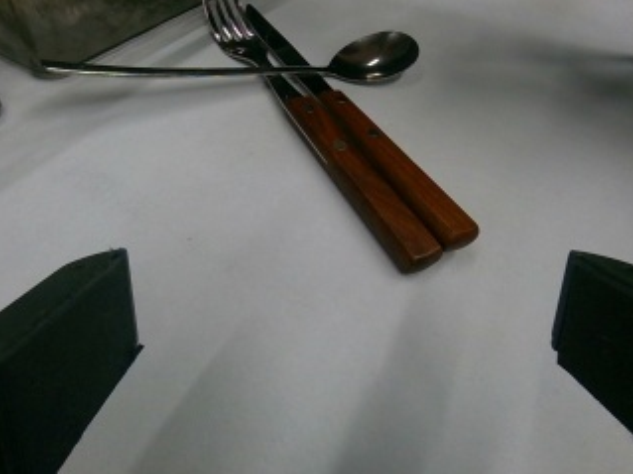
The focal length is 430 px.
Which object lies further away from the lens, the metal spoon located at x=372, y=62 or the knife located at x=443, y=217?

The metal spoon

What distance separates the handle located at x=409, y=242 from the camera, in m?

Roughly 0.150 m

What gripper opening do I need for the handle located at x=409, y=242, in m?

Roughly 0.014 m

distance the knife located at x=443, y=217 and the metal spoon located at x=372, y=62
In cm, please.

Roughly 11.2 cm

